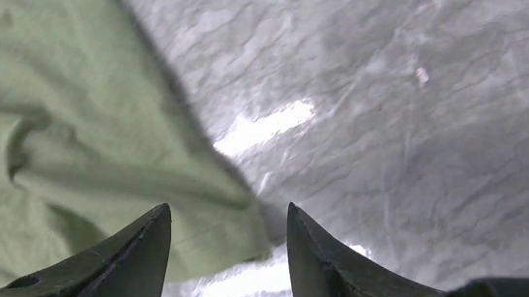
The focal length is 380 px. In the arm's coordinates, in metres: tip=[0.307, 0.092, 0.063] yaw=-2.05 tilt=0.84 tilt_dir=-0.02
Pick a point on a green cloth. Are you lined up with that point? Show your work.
Green cloth: at (60, 135)
Where the gripper would land, going straight down: (277, 191)
Offset right in the picture ~ -0.143 m
Offset up in the picture ~ 0.026 m
Picture right, in the arm's axes = (cos(yaw), sin(yaw)) = (cos(-2.05), sin(-2.05)) = (-0.461, -0.887)
Picture up, in the arm's axes = (-sin(yaw), cos(yaw)) = (0.887, -0.461)
Move = offset right * picture right + offset up * picture up = -0.143 * (-0.461, -0.887) + 0.026 * (0.887, -0.461) = (0.089, 0.115) m
Target = tip + move = (0.307, 0.092) + (0.089, 0.115) = (0.396, 0.207) m
Length of the move = sqrt(0.089**2 + 0.115**2) = 0.145 m
Lined up (within 0.02 m)? 0.145 >= 0.02, so no
